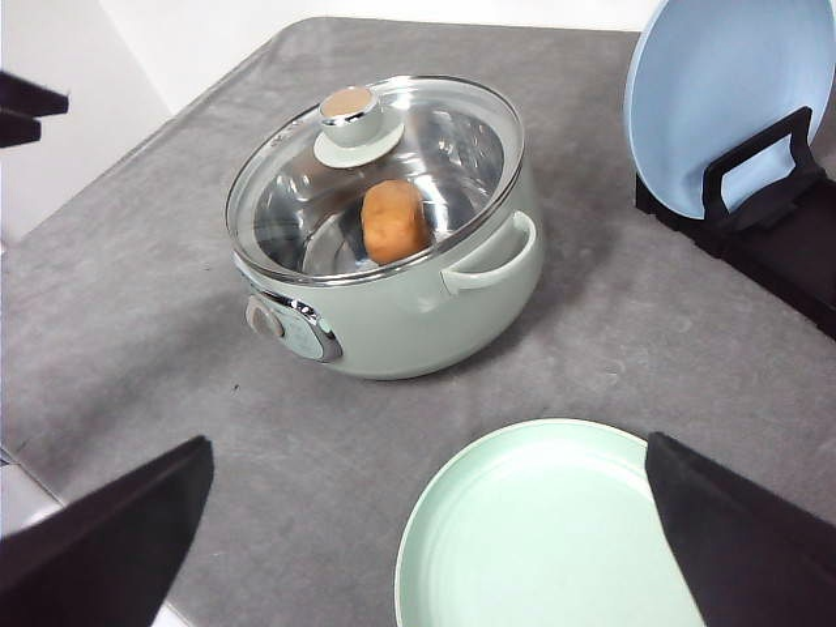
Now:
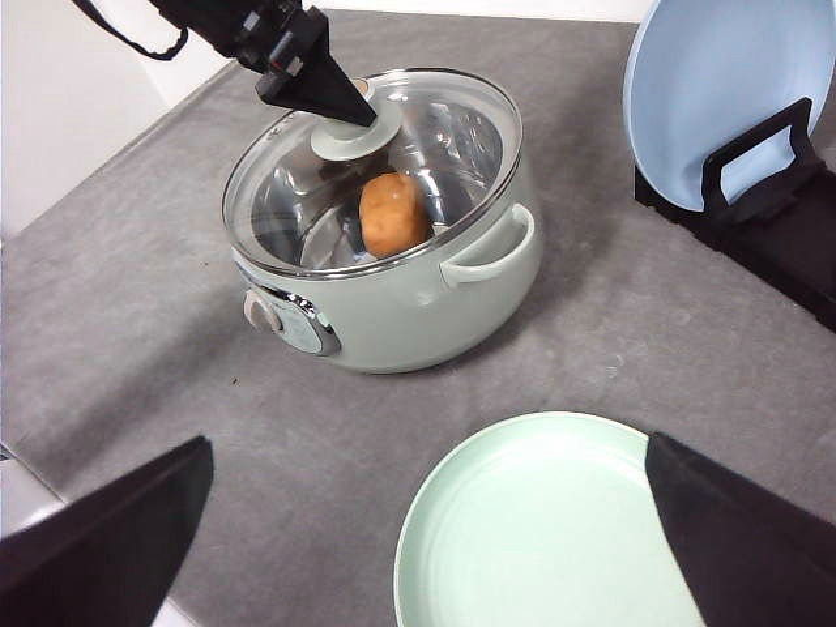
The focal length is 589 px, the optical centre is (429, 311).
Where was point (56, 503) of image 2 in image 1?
[54, 505]
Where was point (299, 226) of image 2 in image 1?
[301, 232]
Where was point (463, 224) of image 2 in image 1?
[464, 231]
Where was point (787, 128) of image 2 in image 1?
[787, 137]
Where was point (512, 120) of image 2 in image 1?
[514, 128]
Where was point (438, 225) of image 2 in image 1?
[439, 232]
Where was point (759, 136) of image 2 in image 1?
[759, 145]
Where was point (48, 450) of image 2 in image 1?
[49, 454]
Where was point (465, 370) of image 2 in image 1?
[466, 377]
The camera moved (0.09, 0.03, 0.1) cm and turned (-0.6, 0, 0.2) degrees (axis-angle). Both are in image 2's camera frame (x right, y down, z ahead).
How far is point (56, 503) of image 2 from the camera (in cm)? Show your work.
Match in image 1: (54, 505)
Lens distortion: small
With the camera's turn undone = (54, 505) rotated by (0.6, 0, -0.2) degrees = (56, 499)
Disparity in y = 499 − 503 = -4 px, too small to triangulate
Depth ≈ 49.8 cm
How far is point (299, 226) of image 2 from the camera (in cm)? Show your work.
Match in image 1: (301, 232)
Lens distortion: small
With the camera's turn undone = (301, 232) rotated by (0.6, 0, -0.2) degrees = (301, 226)
Disparity in x = 301 − 299 = 2 px, too small to triangulate
Depth ≈ 50.7 cm
